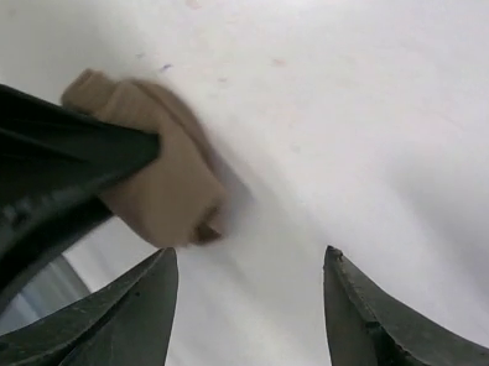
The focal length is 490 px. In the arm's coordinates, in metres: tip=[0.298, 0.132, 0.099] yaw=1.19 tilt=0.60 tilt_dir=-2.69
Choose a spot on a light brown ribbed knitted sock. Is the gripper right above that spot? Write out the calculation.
Light brown ribbed knitted sock: at (172, 202)
Going straight down, the gripper lands at: (345, 160)
Offset right in the image ≈ -0.072 m
Offset up in the image ≈ -0.021 m
Image right, in the arm's axes = (cos(yaw), sin(yaw)) = (cos(1.19), sin(1.19)) = (0.372, 0.928)
Image up, in the arm's axes = (-sin(yaw), cos(yaw)) = (-0.928, 0.372)
Move = offset right × image right + offset up × image up = -0.072 × (0.372, 0.928) + (-0.021) × (-0.928, 0.372) = (-0.007, -0.075) m
Target = tip + move = (0.298, 0.132) + (-0.007, -0.075) = (0.291, 0.057) m
Length of the move = √((-0.007)² + (-0.075)²) = 0.075 m
Lined up (within 0.02 m)? 0.075 ≥ 0.02, so no
